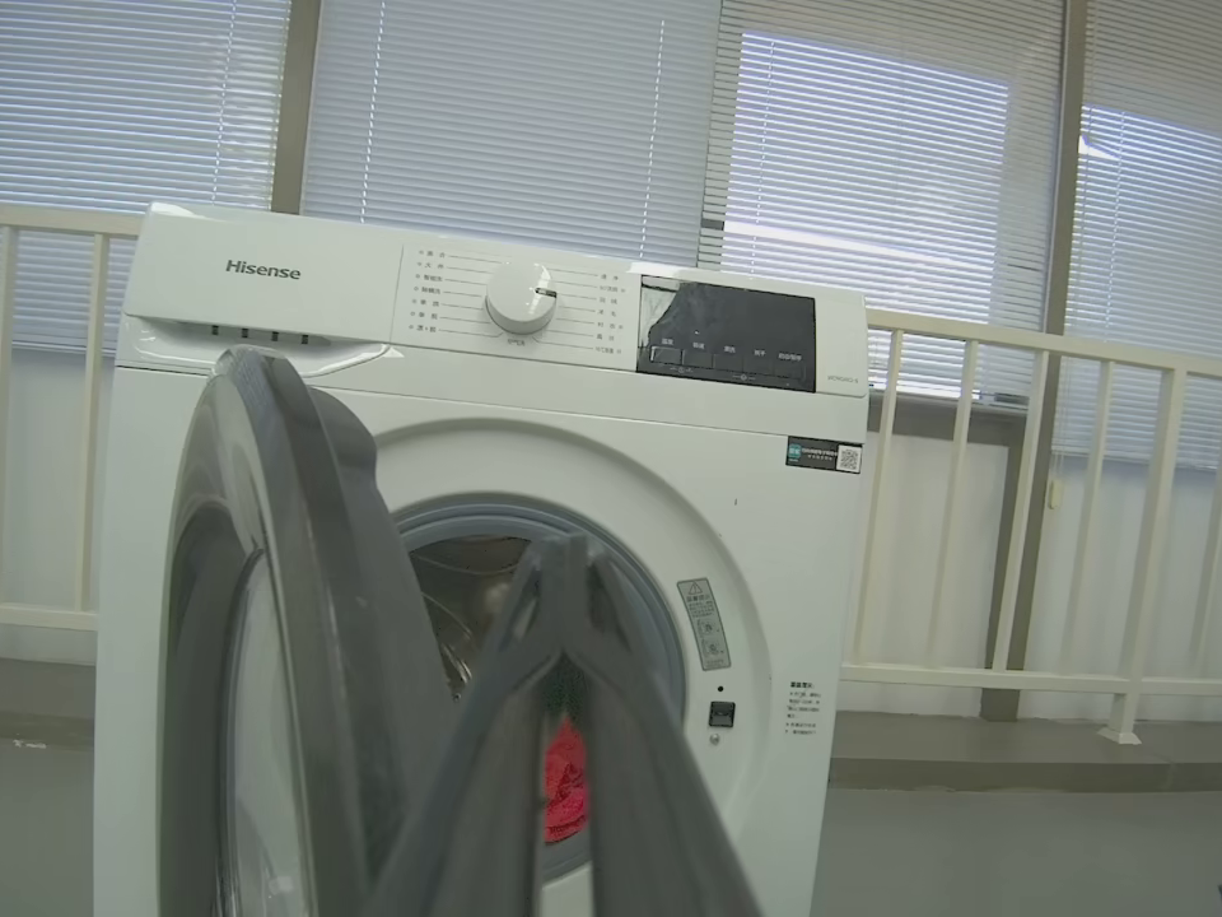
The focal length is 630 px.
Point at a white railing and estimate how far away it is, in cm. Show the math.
Position in the image: (924, 664)
Edge pixels: (1106, 696), (1154, 350)
Span in the image = √((1154 − 1106)² + (696 − 350)²) = 349 px
True span ≈ 74.9 cm
Distance = focal length × true span / span in the image = 630 × 74.9 / 349 = 135.2 cm
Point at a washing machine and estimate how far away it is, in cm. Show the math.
Position in the image: (568, 392)
Edge pixels: (101, 559), (852, 588)
Span in the image = √((852 − 101)² + (588 − 559)²) = 752 px
True span ≈ 55.9 cm
Distance = focal length × true span / span in the image = 630 × 55.9 / 752 = 46.8 cm
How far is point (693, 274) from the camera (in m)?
0.502
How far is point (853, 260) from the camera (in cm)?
135.8
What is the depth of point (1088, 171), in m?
1.398
